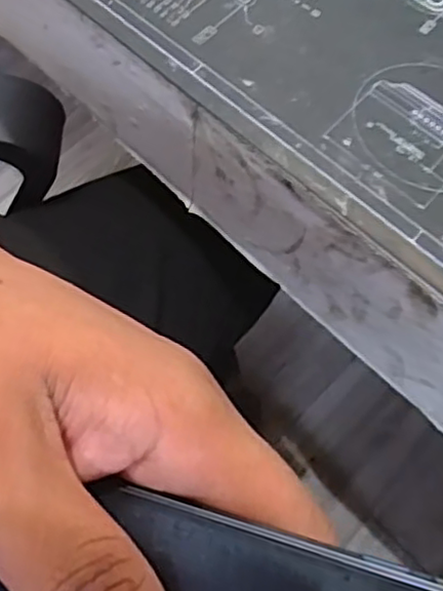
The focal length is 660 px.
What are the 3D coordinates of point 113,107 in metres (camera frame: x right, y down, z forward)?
(-0.067, -0.117, 0.391)

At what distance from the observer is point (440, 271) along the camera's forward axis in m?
0.283

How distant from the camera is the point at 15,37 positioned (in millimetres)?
429

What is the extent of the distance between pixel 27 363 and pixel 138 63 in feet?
0.729

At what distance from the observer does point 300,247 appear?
0.344m

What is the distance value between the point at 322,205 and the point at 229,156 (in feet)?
0.193

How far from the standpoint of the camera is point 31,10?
37.3cm

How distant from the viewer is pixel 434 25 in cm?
32.6

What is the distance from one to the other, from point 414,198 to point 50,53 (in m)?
0.253

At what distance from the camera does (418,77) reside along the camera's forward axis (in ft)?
1.036

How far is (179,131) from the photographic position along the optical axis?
1.131ft

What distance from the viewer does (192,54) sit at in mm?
316

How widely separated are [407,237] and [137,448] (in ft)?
0.584

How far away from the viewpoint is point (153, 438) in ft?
0.485

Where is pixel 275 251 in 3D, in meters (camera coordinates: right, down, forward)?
(0.029, -0.027, 0.372)

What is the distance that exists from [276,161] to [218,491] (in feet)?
0.590

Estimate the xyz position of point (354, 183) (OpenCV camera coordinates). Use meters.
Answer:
(0.059, -0.052, 0.295)

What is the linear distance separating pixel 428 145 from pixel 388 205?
3.9 cm
